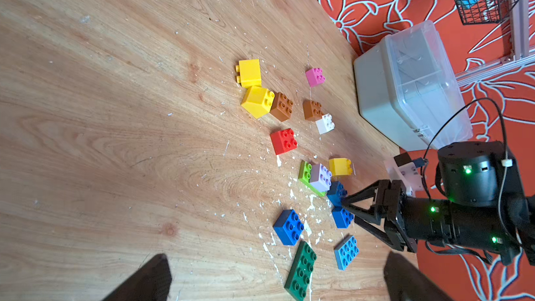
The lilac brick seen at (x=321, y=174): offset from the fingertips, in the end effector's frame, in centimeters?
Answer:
Right 7.6 cm, down 12.3 cm, forward 23.5 cm
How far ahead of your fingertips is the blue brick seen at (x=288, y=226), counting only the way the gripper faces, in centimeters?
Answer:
Around 14.7 cm
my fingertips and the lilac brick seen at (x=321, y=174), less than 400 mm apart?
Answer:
Yes
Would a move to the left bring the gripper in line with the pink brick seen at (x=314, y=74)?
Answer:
No
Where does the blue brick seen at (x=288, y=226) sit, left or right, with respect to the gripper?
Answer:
Right
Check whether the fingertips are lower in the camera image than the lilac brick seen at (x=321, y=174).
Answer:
Yes
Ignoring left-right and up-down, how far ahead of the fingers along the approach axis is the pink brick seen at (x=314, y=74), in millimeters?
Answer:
Around 398 mm
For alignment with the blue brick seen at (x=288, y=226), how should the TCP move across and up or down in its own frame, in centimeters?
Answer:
Right 1.8 cm, down 13.8 cm
